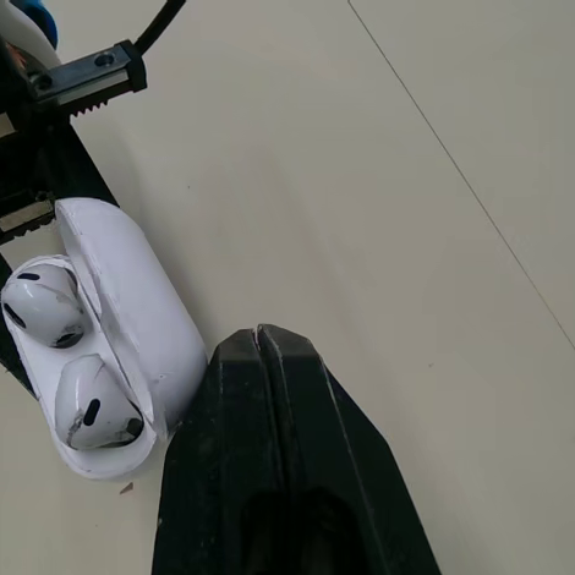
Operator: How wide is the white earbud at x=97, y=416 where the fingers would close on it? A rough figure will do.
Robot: 14 mm
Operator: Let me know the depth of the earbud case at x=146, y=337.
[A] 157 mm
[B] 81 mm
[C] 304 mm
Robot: B
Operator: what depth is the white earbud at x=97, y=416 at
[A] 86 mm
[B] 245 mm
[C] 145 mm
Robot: A
